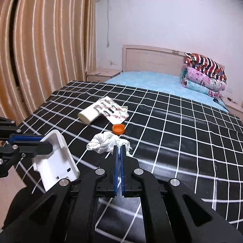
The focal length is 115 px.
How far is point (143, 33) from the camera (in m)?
1.444
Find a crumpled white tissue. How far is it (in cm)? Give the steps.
Position in the image: (106, 143)
Opposite edges: (109, 152), (111, 132)
Span in pixels = sqrt((111 - 109)^2 + (152 - 132)^2) = 20 px
Physical span ≈ 2.3 cm
Depth = focal length * physical span / span in pixels = 115 * 2.3 / 20 = 13.2 cm
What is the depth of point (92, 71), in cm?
200.7
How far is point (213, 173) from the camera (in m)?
0.170
